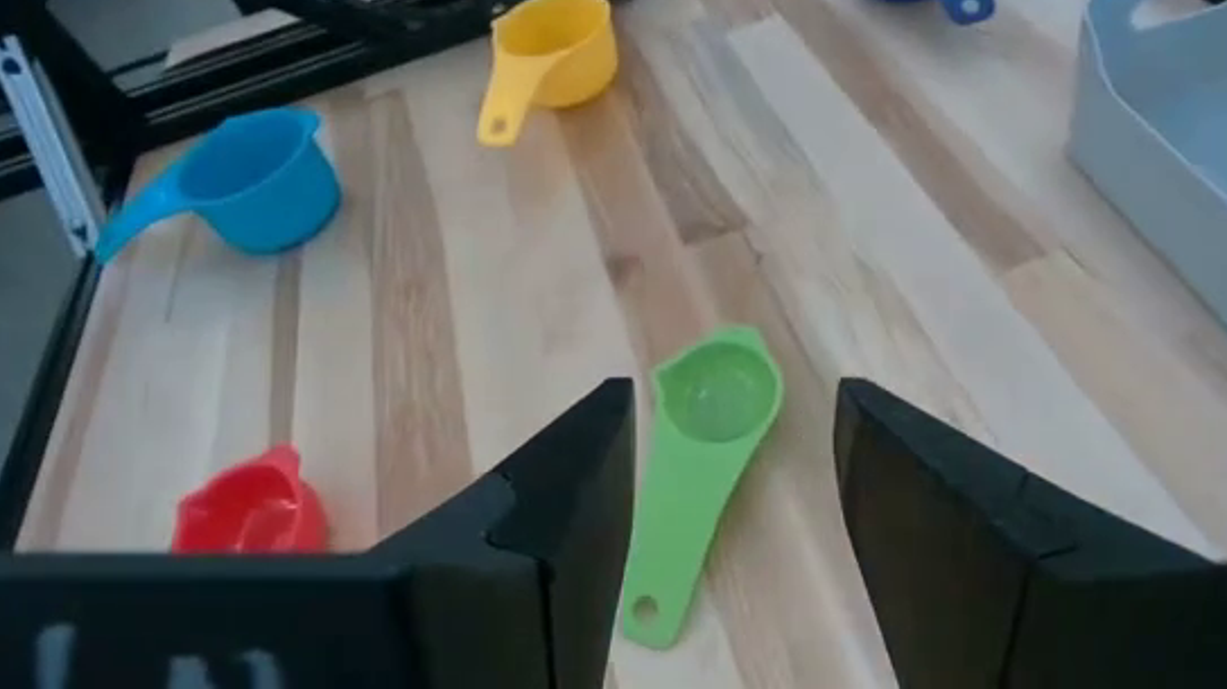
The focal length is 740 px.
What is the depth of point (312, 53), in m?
0.597
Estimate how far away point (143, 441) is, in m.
0.383
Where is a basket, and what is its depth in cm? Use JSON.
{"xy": [1225, 145], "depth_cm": 37.3}
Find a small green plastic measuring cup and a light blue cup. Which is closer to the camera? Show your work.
Small green plastic measuring cup: at (717, 385), depth ≈ 32.5 cm
Light blue cup: at (281, 211), depth ≈ 44.1 cm
Compare the depths: 32.5 < 44.1
Closer to the camera: small green plastic measuring cup
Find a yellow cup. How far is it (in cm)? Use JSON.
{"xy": [557, 59], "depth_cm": 45.8}
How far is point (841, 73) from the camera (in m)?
0.471
